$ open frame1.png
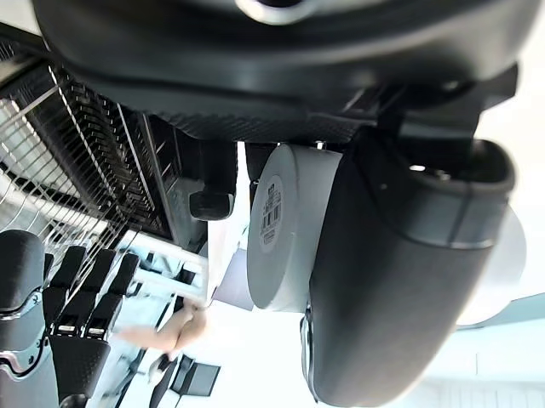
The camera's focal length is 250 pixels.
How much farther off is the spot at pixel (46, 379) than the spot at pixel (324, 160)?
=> 4.4 cm
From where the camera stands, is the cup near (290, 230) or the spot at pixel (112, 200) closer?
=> the cup near (290, 230)
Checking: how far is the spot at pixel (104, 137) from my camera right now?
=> 49.2 cm
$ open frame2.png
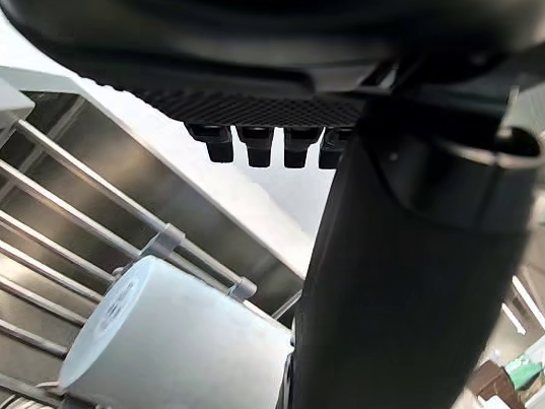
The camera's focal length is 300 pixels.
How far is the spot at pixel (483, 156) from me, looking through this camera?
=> 4.0 cm
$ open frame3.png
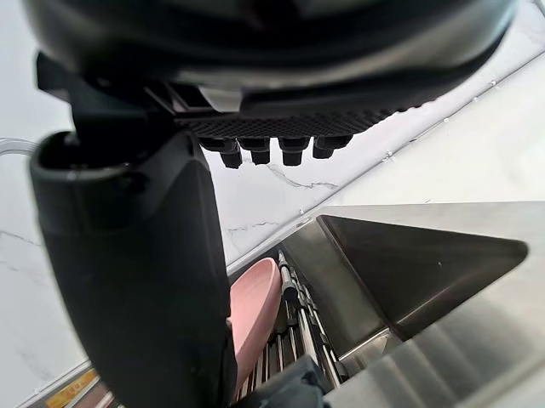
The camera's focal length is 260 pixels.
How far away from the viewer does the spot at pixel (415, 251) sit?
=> 14.4 cm
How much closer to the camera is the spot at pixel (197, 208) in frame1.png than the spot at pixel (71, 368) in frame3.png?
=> 40.4 cm
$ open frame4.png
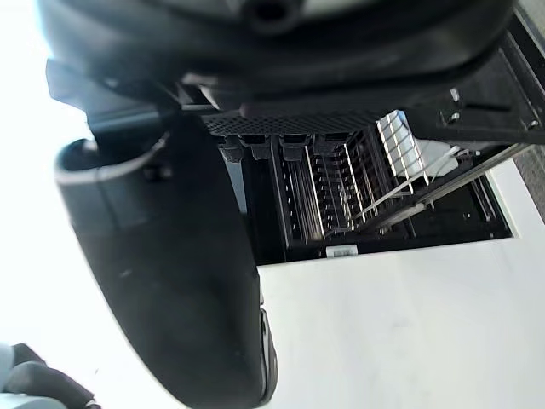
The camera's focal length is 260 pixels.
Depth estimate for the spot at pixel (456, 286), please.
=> 45.4 cm
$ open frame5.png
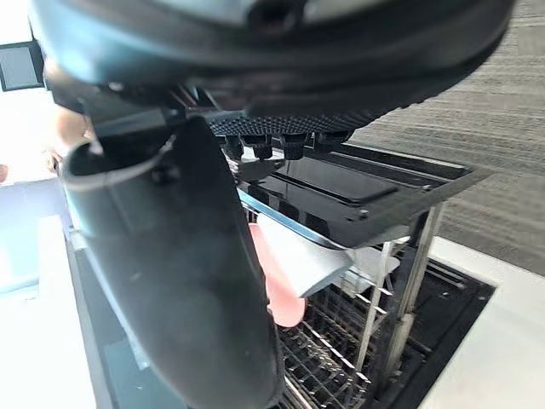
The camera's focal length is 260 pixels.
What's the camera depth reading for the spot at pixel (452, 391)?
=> 29.2 cm
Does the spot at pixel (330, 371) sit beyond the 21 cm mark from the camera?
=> yes
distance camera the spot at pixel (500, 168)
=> 51.1 cm
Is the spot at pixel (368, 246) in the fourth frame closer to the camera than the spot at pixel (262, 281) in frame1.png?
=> no
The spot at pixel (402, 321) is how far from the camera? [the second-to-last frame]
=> 40.6 cm
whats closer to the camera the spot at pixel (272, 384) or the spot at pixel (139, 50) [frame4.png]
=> the spot at pixel (139, 50)
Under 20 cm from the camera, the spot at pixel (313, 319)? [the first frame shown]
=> yes
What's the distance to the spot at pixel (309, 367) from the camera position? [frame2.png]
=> 6.5 cm
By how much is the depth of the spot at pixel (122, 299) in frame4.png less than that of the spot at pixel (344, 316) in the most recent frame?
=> 34.5 cm
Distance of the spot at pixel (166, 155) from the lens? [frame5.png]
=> 4.8 cm
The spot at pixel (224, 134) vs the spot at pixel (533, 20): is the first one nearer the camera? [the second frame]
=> no
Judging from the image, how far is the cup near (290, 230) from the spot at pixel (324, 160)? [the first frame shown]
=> 2.7 cm
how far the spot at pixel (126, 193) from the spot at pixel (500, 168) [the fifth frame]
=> 67.2 cm
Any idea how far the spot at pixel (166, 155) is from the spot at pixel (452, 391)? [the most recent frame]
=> 39.8 cm
